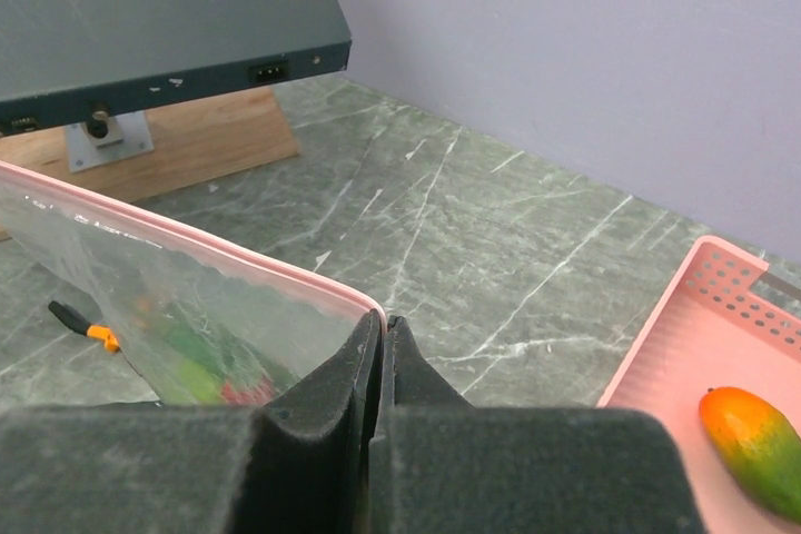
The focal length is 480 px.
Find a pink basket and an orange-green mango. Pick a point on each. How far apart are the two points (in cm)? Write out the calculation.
Pink basket: pixel (702, 333), depth ≈ 50.1 cm
Orange-green mango: pixel (772, 452), depth ≈ 38.5 cm
Gap across the image ≈ 8.1 cm
Depth gap = 50.1 - 38.5 = 11.6 cm
Straight-line distance = sqrt(gap across the image^2 + depth gap^2) = sqrt(8.1^2 + 11.6^2) = 14.1 cm
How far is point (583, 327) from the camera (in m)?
0.504
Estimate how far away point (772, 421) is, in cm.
39.6
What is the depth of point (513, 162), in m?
0.638
